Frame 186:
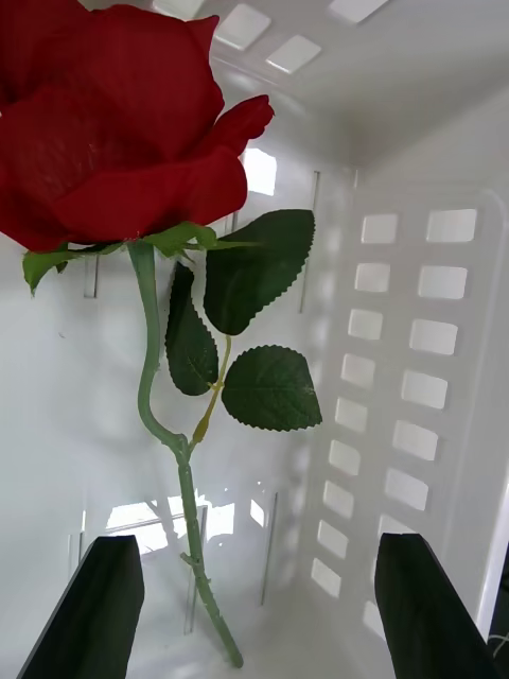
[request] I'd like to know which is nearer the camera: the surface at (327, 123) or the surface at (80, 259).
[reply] the surface at (80, 259)
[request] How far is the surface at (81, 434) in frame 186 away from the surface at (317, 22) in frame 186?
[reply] approx. 178 mm
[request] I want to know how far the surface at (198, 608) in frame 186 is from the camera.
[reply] approx. 220 mm
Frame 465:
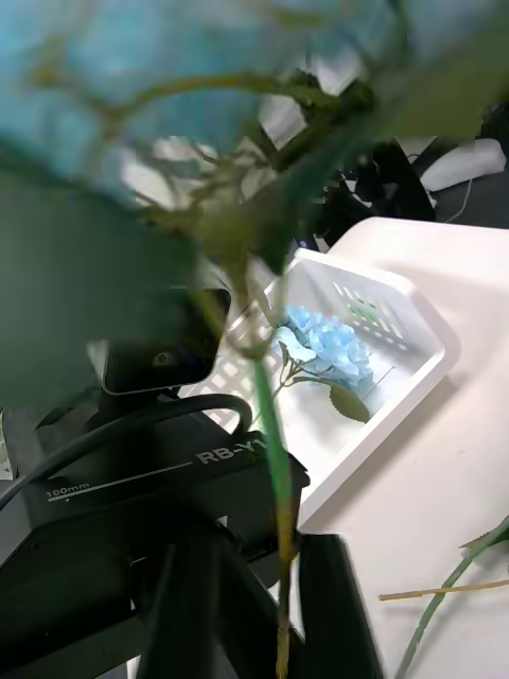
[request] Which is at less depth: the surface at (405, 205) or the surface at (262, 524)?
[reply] the surface at (262, 524)
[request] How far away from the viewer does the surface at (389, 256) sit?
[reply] approx. 672 mm
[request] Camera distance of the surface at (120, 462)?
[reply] approx. 137 mm
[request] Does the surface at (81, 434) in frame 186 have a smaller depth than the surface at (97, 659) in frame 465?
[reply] no
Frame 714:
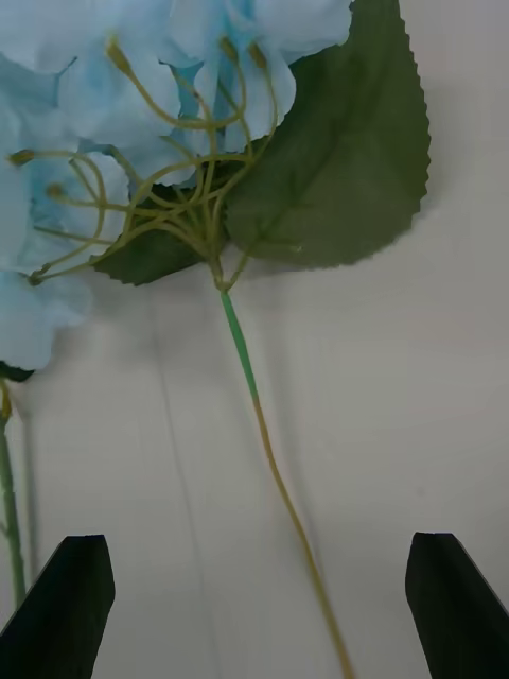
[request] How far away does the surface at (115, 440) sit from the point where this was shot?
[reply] approx. 207 mm
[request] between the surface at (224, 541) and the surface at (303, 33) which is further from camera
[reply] the surface at (224, 541)
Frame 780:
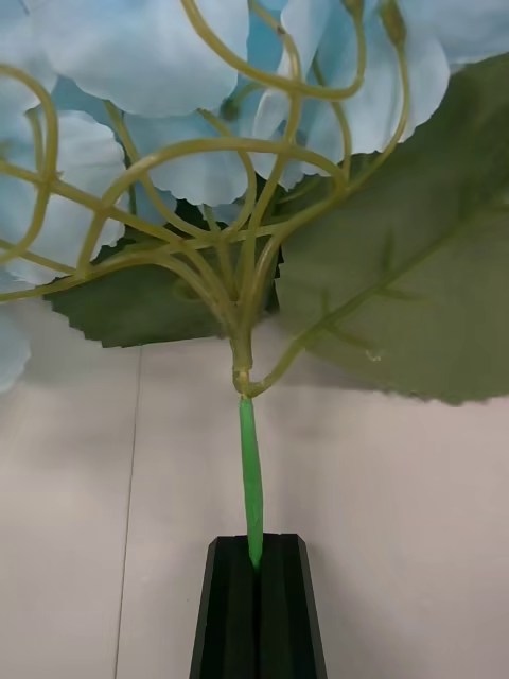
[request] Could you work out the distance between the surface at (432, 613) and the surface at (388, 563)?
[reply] approx. 14 mm
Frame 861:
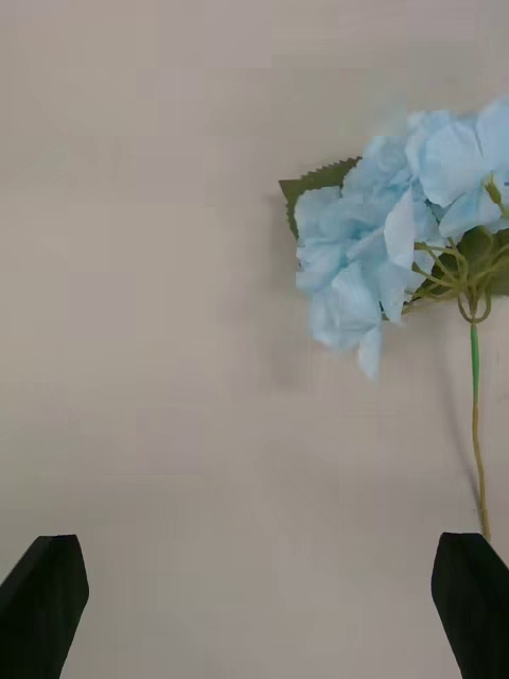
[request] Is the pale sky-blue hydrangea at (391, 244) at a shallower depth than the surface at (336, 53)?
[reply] yes
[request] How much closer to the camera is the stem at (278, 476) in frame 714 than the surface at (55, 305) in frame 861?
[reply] 86 mm
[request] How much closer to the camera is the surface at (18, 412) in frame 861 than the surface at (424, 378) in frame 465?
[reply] 136 mm
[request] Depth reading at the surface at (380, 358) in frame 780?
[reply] approx. 106 mm
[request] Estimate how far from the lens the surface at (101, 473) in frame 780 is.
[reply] approx. 117 mm
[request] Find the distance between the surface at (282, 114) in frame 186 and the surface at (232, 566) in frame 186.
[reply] approx. 234 mm
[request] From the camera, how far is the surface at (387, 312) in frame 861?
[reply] approx. 187 mm
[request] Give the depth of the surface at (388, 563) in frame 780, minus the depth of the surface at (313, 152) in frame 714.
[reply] -77 mm
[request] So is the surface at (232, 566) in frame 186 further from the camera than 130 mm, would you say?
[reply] yes
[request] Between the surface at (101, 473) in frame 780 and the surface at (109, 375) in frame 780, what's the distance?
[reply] approx. 28 mm
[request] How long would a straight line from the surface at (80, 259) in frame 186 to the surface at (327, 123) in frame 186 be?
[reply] approx. 138 mm
